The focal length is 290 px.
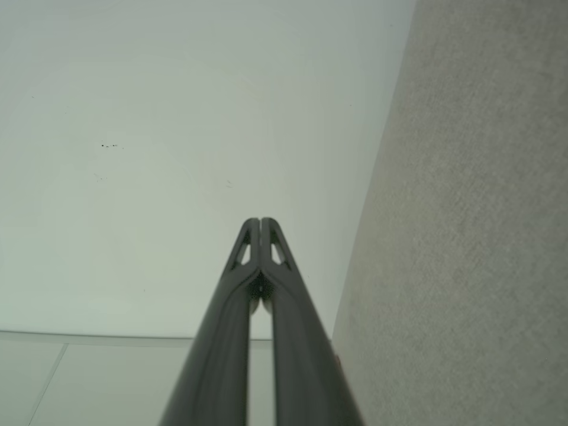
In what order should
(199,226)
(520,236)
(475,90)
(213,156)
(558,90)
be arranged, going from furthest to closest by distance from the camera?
1. (199,226)
2. (213,156)
3. (475,90)
4. (520,236)
5. (558,90)

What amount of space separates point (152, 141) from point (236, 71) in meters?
0.217

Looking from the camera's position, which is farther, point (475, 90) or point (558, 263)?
point (475, 90)

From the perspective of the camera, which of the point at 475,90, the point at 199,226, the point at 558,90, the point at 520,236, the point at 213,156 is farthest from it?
the point at 199,226

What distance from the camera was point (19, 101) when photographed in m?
0.496

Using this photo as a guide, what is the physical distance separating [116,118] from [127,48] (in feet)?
0.430

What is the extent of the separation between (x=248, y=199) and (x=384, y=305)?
1.292 ft

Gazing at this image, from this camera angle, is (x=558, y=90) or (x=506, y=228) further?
(x=506, y=228)

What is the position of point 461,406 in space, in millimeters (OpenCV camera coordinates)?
(125, 137, 209)

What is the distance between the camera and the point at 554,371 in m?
0.145

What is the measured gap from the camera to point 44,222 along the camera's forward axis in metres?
0.646

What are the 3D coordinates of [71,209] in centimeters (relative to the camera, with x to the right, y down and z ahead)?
(-49.9, -0.9, 63.0)

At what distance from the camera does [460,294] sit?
8.26 inches

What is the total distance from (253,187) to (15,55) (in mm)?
504

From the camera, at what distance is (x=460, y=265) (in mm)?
209

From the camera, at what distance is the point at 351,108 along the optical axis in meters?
0.541

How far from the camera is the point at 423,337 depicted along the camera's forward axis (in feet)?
0.840

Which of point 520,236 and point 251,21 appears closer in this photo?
point 520,236

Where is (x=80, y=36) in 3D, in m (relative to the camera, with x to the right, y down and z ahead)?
(-0.346, -0.302, 0.449)

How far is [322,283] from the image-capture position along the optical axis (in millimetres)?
807

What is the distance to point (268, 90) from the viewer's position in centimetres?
51.6

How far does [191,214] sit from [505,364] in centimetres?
60.4

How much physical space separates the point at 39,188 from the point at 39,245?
0.183 metres
